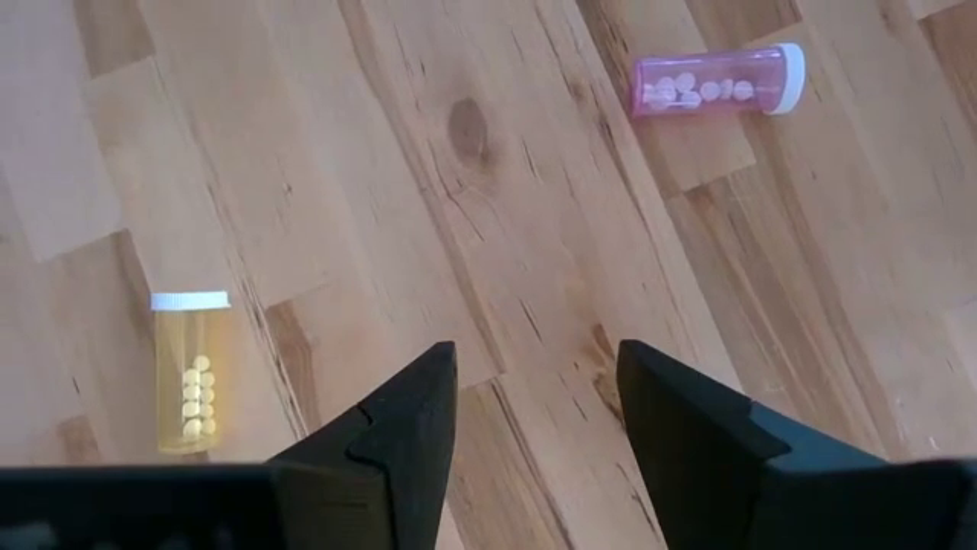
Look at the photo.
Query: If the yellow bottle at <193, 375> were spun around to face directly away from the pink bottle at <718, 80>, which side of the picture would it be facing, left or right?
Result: Left.
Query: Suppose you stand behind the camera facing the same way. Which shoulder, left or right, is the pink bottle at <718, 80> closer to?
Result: Right.
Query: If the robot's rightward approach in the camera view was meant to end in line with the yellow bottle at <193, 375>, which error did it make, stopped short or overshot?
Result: Overshot.
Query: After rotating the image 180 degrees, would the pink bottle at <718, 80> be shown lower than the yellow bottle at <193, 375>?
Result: Yes.
